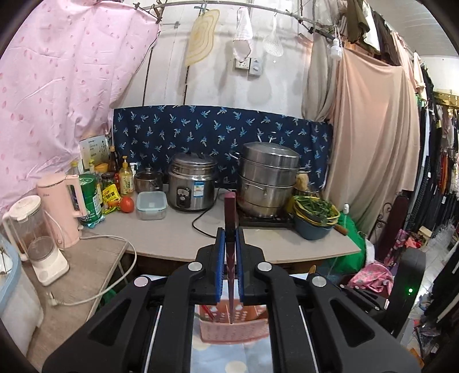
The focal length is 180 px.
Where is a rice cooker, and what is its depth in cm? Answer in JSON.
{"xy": [192, 183], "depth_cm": 79.3}
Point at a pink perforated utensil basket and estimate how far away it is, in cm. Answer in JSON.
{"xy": [234, 326], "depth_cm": 27.7}
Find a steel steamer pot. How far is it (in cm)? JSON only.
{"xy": [268, 178], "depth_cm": 72.8}
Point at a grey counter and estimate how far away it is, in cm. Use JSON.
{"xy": [177, 232], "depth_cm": 69.8}
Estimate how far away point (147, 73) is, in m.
0.911
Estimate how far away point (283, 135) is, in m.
1.043
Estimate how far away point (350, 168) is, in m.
0.944
